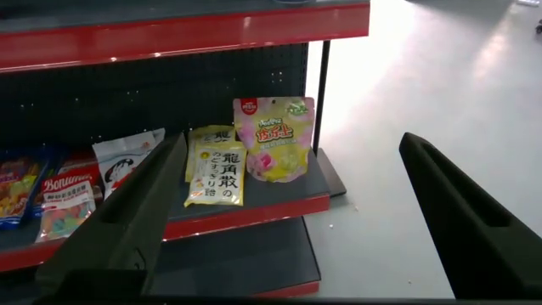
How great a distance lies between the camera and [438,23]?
230.8 centimetres

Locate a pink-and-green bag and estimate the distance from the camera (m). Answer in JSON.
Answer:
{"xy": [275, 136], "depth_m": 0.619}

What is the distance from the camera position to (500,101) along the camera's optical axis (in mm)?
1680

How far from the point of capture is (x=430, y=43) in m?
2.092

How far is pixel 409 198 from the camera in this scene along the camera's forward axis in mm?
1214

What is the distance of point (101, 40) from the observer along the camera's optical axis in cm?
31.6

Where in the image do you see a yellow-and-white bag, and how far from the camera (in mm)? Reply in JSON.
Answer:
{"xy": [218, 169], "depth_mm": 687}

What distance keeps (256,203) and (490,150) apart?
4.546ft

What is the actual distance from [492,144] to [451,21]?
4.681ft

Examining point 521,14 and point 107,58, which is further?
point 521,14

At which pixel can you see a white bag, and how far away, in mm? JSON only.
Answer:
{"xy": [126, 156], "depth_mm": 689}

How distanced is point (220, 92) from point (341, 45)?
157.8 centimetres

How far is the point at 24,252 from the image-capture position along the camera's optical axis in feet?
1.923

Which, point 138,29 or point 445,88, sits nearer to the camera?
point 138,29

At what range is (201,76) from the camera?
2.377 feet

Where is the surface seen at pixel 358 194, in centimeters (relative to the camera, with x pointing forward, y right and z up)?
(122.5, 38.6, -18.6)

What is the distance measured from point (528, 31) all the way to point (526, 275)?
3.102 metres

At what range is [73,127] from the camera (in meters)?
0.746

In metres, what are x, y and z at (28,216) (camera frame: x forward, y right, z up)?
(0.629, -0.544, -0.143)
